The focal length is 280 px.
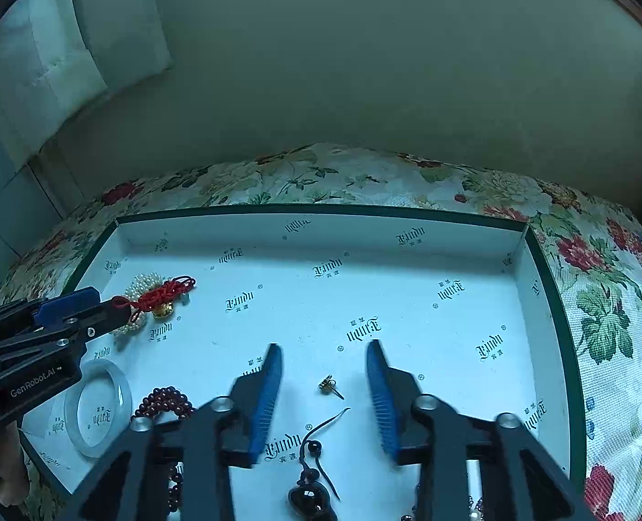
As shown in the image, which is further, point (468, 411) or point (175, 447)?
point (468, 411)

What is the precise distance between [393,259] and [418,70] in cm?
26.5

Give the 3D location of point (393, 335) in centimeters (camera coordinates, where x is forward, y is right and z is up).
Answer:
(14.1, 3.8, -3.9)

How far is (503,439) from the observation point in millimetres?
52

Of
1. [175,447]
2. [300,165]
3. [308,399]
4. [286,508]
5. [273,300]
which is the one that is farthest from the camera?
[300,165]

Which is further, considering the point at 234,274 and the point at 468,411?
the point at 234,274

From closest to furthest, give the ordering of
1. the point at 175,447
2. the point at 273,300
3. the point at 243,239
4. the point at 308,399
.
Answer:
the point at 175,447
the point at 308,399
the point at 273,300
the point at 243,239

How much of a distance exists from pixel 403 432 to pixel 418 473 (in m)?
0.06

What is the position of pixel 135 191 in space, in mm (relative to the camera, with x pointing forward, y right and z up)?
(362, -292, 115)

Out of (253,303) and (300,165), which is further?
(300,165)

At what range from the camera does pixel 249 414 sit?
0.07 meters

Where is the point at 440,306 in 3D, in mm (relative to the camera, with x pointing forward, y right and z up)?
(148, 69, -26)

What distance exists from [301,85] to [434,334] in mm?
326

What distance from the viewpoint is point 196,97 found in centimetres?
32.3

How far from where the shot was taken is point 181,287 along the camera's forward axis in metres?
0.17

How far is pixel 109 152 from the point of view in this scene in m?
0.39

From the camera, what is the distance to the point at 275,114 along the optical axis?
339 mm

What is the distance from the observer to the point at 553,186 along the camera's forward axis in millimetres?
258

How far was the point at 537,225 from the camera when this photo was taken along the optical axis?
21.2 centimetres

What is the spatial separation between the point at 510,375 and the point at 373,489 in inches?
3.57

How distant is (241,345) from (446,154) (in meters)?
0.35

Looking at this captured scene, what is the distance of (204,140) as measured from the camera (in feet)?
1.21

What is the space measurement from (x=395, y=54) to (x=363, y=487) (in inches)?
15.58
